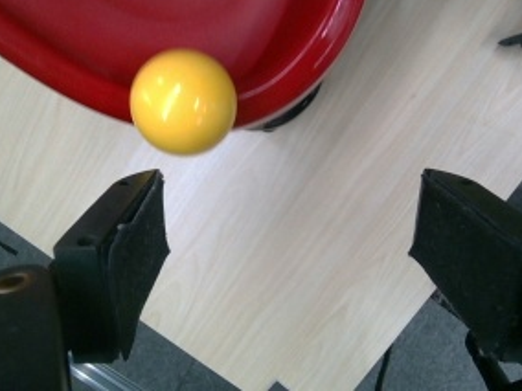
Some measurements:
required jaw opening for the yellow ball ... 30 mm
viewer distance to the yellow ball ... 107 mm
